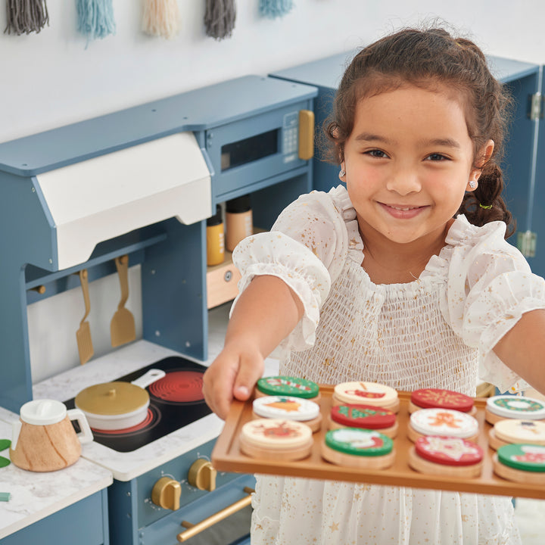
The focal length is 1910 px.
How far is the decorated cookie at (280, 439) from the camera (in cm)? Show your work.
Opposite edges: (239, 439), (312, 440)
True size ≈ 7.3 cm
Size in pixels = √((312 − 239)² + (440 − 439)²) = 73 px
Distance from the camera = focal length × true size ÷ size in pixels = 1910 × 7.3 ÷ 73 = 191.0 cm
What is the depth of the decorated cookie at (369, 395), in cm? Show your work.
Opposite edges: (333, 390), (399, 399)
True size ≈ 7.2 cm
Size in pixels = √((399 − 333)² + (399 − 390)²) = 67 px
Distance from the camera = focal length × true size ÷ size in pixels = 1910 × 7.2 ÷ 67 = 205.3 cm
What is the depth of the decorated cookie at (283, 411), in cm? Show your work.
Opposite edges: (253, 400), (321, 420)
True size ≈ 7.6 cm
Size in pixels = √((321 − 253)² + (420 − 400)²) = 71 px
Distance from the camera = focal length × true size ÷ size in pixels = 1910 × 7.6 ÷ 71 = 204.5 cm
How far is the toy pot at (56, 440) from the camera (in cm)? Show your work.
Opposite edges: (12, 436), (93, 436)
True size ≈ 11.5 cm
Size in pixels = 93 − 12 = 81 px
Distance from the camera = focal length × true size ÷ size in pixels = 1910 × 11.5 ÷ 81 = 271.2 cm
